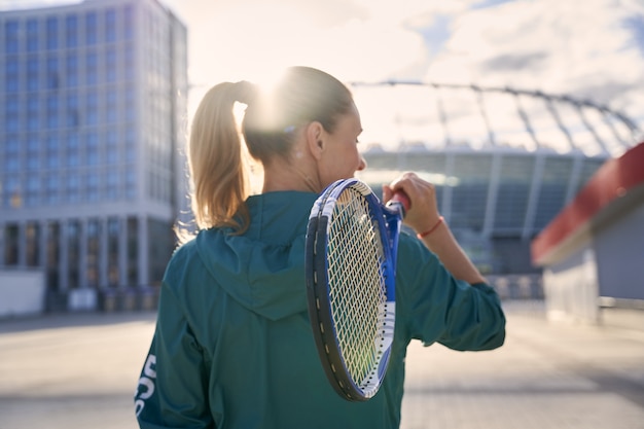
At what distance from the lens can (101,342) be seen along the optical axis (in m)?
17.4

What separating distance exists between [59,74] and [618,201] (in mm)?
72599

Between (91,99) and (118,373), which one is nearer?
(118,373)

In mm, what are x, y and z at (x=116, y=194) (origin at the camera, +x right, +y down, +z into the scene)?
(-22385, -2132, 73250)

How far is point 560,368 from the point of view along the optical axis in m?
9.55

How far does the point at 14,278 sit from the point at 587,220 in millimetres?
36970

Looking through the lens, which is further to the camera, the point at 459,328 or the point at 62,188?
the point at 62,188

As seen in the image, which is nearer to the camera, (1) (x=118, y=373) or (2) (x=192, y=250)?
(2) (x=192, y=250)

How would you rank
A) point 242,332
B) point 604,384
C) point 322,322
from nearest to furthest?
point 322,322 → point 242,332 → point 604,384

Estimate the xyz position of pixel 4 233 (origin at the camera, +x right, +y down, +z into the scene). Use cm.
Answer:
(-3656, 213, 7738)

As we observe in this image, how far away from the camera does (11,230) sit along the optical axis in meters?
77.1

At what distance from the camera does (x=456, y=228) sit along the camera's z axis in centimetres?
7469

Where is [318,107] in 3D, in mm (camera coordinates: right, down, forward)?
(-8, -251, 1577)

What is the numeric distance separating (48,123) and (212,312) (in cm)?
8109

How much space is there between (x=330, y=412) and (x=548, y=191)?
254ft

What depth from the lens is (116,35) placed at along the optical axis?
73.2 m

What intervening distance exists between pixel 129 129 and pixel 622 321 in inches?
2507

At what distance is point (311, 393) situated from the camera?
58.4 inches

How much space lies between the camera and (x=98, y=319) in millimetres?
36531

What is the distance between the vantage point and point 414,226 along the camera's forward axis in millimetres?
1907

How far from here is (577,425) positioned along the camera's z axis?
5613 millimetres

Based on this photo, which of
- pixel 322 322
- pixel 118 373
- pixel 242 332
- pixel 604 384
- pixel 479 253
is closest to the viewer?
pixel 322 322

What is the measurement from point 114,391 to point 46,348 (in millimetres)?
8887
